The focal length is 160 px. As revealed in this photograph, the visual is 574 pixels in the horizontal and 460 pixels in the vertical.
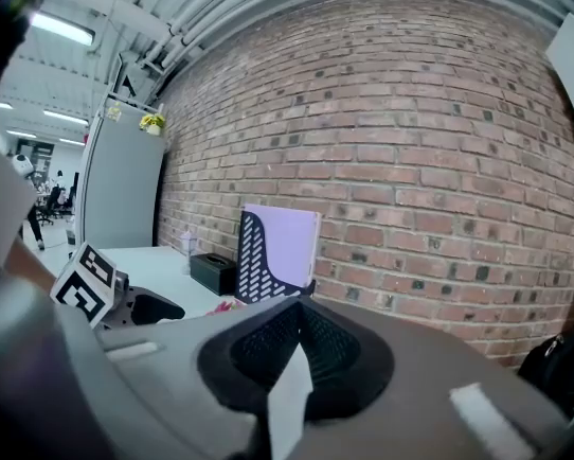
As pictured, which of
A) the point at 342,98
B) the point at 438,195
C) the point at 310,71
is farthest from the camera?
the point at 310,71

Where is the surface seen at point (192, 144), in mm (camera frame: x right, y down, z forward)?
(-602, -519, 853)

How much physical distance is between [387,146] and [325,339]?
487mm

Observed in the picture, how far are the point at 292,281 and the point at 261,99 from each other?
749 mm

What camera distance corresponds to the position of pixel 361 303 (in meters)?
0.42

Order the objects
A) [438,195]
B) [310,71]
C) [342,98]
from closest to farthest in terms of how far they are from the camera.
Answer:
1. [438,195]
2. [342,98]
3. [310,71]

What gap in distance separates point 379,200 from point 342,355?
417mm

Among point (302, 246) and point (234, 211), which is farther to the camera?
point (234, 211)

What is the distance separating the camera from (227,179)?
677mm

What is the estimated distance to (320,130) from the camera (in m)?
0.46

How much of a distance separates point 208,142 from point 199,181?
22.1cm

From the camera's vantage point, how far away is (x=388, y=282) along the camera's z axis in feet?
1.26

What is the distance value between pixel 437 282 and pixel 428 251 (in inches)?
3.59

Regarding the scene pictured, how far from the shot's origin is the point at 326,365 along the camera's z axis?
0.08 meters

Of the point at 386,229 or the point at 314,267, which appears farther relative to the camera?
the point at 314,267

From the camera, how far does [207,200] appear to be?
0.75 metres

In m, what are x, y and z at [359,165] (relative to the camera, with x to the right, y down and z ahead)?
(0.207, -0.183, 0.409)

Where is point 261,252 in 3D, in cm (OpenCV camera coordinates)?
(-7.8, 6.8, 47.8)

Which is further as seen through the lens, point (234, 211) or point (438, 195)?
point (234, 211)

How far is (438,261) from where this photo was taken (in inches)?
12.41

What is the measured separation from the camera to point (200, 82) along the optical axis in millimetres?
895

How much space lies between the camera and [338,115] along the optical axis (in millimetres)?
429

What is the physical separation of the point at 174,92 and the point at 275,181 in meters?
1.87
